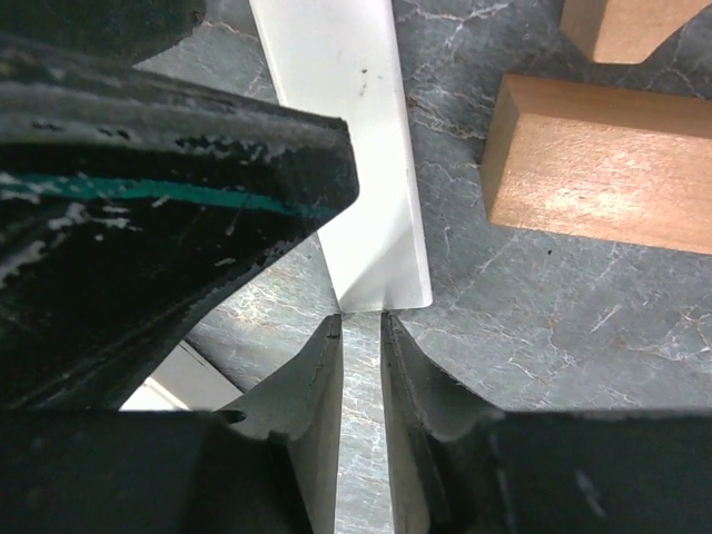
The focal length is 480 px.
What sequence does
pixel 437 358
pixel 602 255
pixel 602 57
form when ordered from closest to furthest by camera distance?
pixel 602 57 → pixel 602 255 → pixel 437 358

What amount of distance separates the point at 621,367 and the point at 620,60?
0.11 metres

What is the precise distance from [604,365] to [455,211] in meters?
0.08

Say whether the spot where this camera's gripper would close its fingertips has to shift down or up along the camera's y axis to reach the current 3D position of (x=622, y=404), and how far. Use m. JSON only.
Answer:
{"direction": "down", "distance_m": 0.031}

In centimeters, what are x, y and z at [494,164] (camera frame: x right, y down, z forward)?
(3.0, -2.2, 10.2)

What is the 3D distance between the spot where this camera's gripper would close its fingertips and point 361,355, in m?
0.02

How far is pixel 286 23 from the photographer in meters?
0.10

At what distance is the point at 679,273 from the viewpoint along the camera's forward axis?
0.430 ft

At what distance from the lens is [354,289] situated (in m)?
0.14

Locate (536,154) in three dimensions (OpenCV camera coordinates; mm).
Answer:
(34, -21, 90)

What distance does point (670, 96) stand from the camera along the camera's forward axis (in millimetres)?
102

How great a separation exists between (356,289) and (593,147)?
0.08m

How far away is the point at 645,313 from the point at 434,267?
2.57 inches

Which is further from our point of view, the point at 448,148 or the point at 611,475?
the point at 448,148

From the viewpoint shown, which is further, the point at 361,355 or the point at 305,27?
the point at 361,355

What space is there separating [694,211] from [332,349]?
0.08 meters

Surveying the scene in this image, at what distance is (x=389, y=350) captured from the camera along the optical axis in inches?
4.33

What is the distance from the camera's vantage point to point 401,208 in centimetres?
12.6

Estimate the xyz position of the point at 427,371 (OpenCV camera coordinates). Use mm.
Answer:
(14, 21, 96)

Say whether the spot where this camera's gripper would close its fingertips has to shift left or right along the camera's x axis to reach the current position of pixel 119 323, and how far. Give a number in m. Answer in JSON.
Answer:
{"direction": "left", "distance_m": 0.028}

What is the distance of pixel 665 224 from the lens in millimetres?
96

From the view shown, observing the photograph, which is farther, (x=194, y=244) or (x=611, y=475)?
(x=194, y=244)

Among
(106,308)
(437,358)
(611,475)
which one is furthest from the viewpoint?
(437,358)

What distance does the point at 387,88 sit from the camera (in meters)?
0.11

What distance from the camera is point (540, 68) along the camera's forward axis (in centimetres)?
10.3

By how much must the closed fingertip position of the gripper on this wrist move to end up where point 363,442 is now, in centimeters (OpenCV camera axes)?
(0.1, 5.6, 5.1)

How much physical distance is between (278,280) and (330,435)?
0.222 feet
